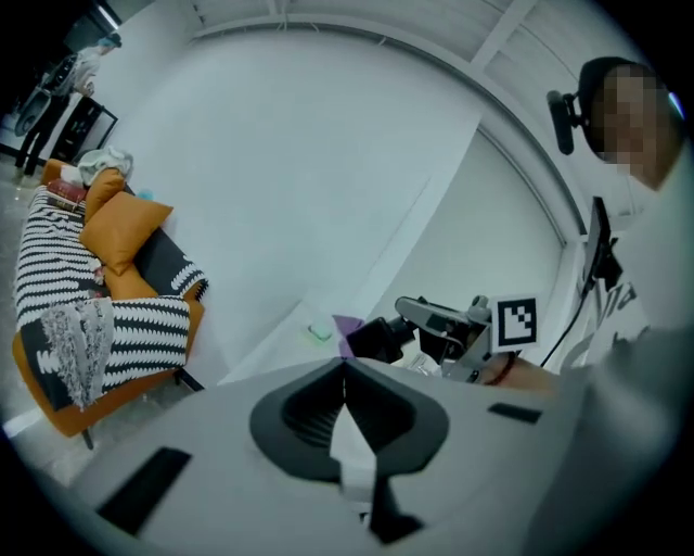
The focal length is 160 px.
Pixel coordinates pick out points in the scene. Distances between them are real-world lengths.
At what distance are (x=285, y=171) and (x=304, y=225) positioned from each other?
257 millimetres

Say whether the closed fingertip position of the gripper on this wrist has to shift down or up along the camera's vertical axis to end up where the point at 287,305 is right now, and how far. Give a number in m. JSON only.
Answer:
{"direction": "down", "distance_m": 0.052}

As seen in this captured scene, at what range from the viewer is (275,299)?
593 millimetres

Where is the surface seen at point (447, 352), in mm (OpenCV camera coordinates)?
(156, 114, 212)

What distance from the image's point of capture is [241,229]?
1.903 ft

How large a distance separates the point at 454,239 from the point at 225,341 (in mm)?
1256

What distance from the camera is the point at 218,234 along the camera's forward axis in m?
0.574

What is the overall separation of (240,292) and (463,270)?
3.697 ft

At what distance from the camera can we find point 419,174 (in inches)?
24.12

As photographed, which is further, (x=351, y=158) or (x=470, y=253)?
(x=470, y=253)

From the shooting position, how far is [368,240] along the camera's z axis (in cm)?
60.8

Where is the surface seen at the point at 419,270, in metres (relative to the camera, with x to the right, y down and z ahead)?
(0.388, -0.035, 0.805)

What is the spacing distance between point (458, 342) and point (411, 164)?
2.431ft

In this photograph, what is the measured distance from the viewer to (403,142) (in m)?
0.605

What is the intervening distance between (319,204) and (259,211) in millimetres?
241

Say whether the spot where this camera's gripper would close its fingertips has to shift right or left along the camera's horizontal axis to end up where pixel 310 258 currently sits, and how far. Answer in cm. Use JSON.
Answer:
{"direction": "left", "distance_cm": 13.3}

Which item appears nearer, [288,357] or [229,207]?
[288,357]

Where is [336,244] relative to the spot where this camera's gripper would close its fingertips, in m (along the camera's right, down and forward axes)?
(-0.037, -0.176, 0.492)

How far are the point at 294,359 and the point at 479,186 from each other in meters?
1.342

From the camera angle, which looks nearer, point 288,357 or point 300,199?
point 288,357

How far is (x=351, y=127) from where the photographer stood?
59.1cm

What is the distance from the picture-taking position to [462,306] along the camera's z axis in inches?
32.64

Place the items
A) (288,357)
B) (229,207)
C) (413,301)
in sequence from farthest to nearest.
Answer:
(229,207)
(288,357)
(413,301)

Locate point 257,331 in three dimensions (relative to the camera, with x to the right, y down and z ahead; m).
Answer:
(-0.347, 0.216, 0.593)

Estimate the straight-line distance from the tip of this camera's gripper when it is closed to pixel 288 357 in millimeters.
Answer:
239

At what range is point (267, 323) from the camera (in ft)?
1.949

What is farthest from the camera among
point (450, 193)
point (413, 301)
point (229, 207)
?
point (450, 193)
